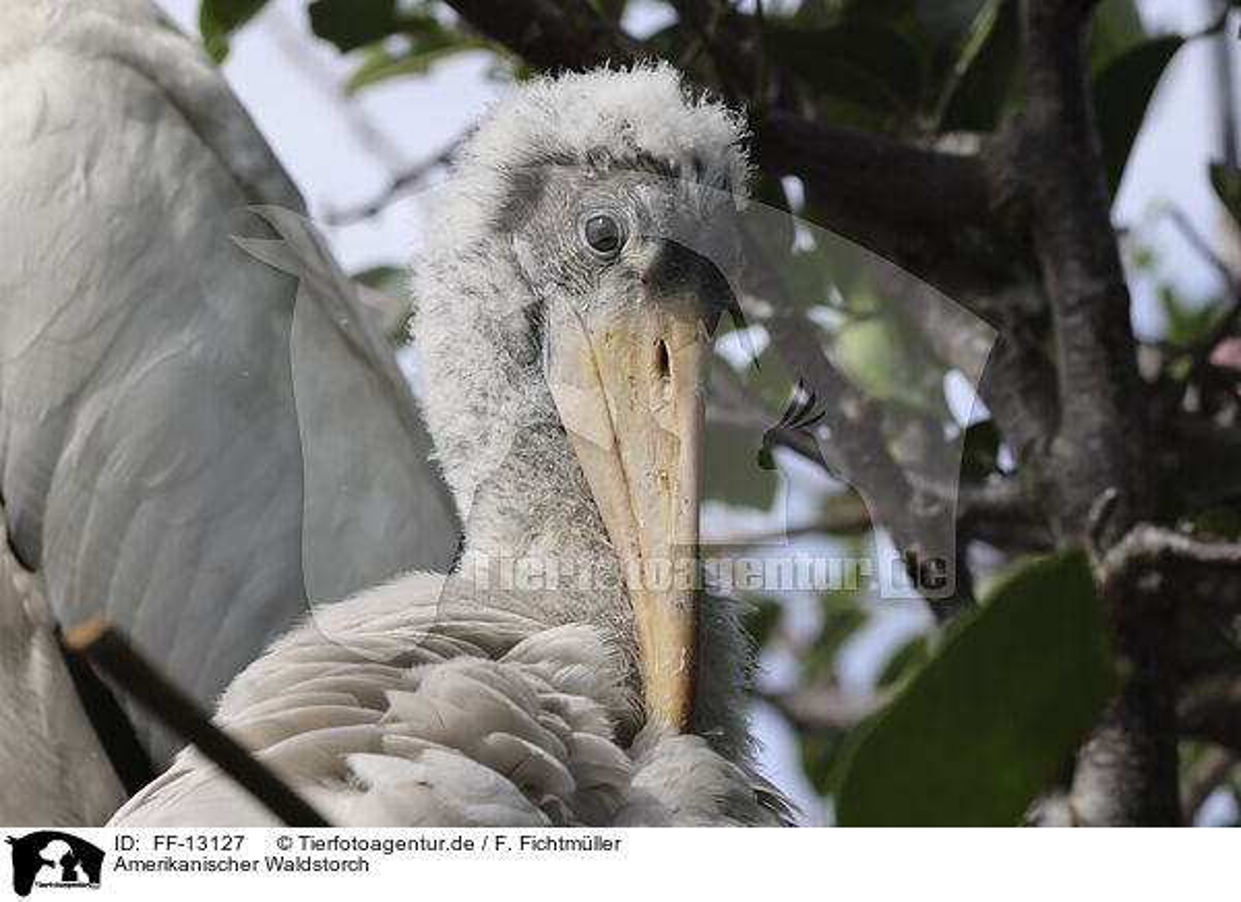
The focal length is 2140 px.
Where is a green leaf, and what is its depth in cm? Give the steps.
Location: (987, 708)
Edge pixels: (873, 824), (1097, 590)
Apparent size = √((1097 - 873)² + (824 - 590)²) = 324 px
Real size ≈ 9.8 cm
Distance = focal length × real size / apparent size = 2140 × 9.8 / 324 = 64.7 cm
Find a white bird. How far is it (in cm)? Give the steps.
Location: (540, 489)
Edge pixels: (447, 824), (658, 67)
Apparent size = √((658 - 447)² + (824 - 67)²) = 786 px
Real size ≈ 35.8 cm
Distance = focal length × real size / apparent size = 2140 × 35.8 / 786 = 97.5 cm
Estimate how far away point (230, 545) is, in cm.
116.2
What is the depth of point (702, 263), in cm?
97.9
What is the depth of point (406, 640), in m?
0.93
